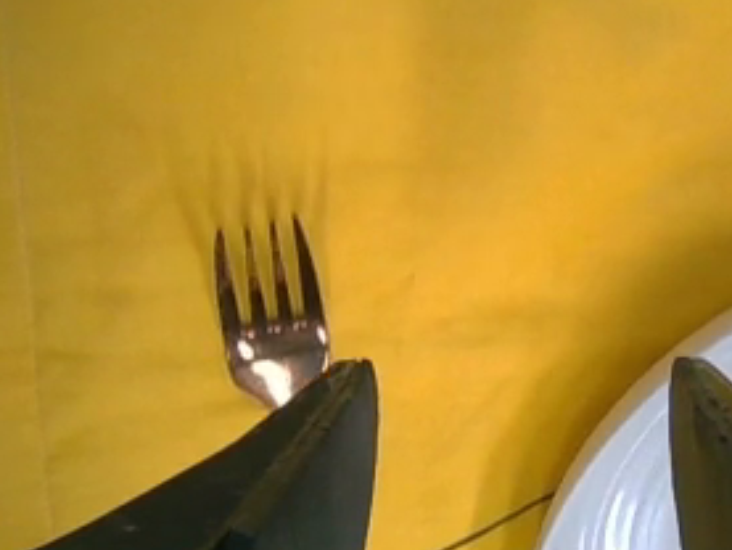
(1) Next, the distance between the surface at column 617, row 157 and the surface at column 392, row 482. Use cm. Answer in JSON.
Solution: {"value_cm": 10.3}
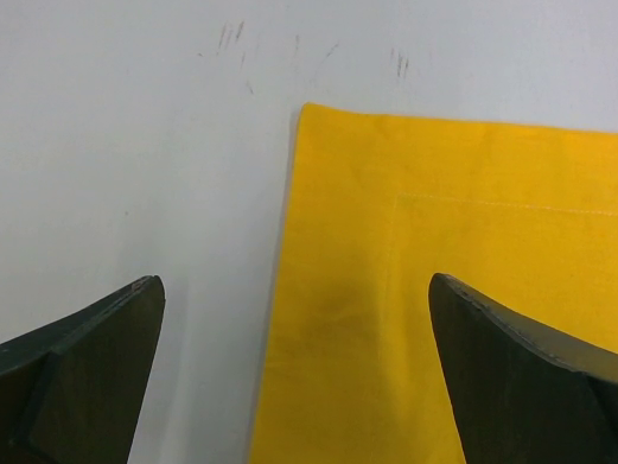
(2) Next, the distance between the surface at column 307, row 157 and the surface at column 274, row 68. Use cm. Answer in JSON.
Solution: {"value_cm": 5.7}
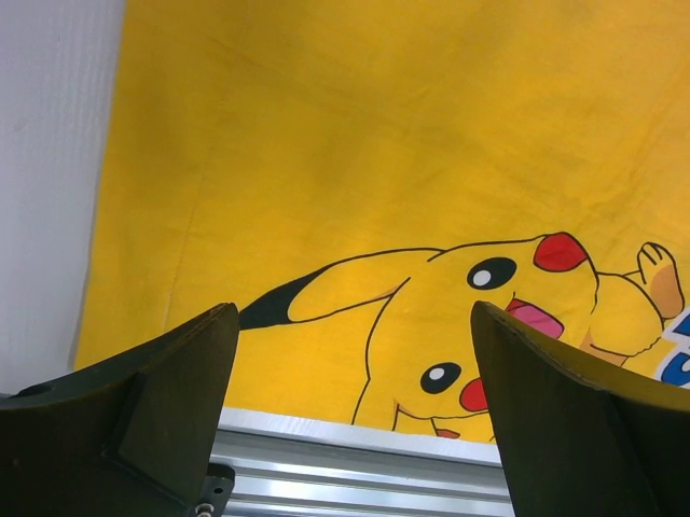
(3) Next, the distance between the surface at column 409, row 380 and the surface at column 397, row 402. Use cm. Answer in JSON.
Solution: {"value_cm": 2.1}
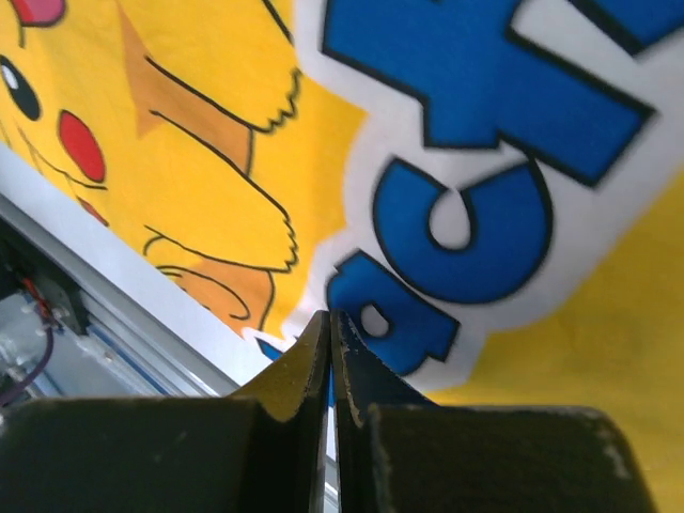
(4) Next, the distance between the surface at column 373, row 165 and the surface at column 546, row 445. Use cm. Answer in JSON.
Solution: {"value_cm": 8.5}
